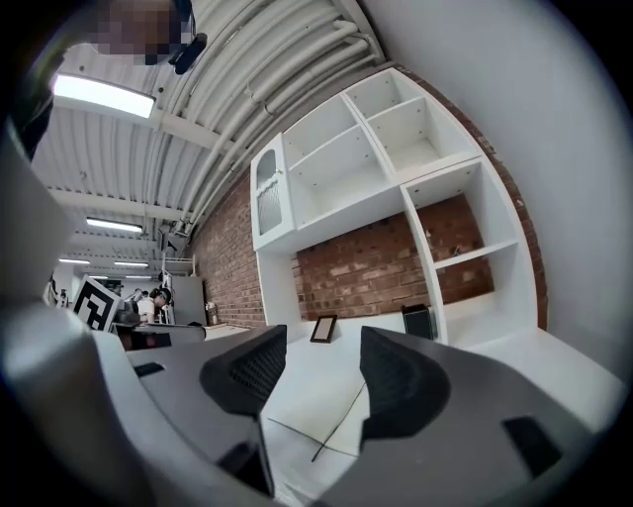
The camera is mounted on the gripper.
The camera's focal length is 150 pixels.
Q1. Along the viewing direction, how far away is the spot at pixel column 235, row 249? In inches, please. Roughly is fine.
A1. 59

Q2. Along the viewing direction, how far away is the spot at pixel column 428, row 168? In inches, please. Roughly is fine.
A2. 13

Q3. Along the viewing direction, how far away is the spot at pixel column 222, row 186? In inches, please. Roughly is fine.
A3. 69

